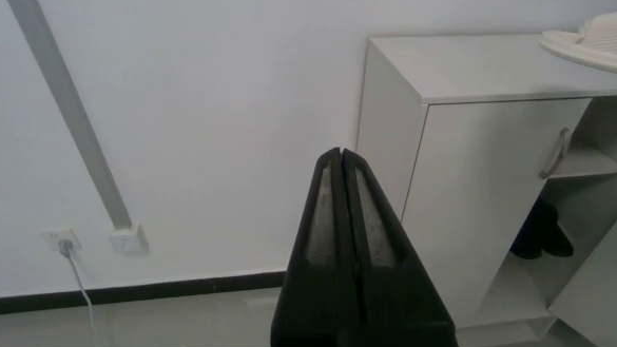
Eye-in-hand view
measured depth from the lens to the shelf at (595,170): 61.7 cm
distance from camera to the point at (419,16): 59.8 cm
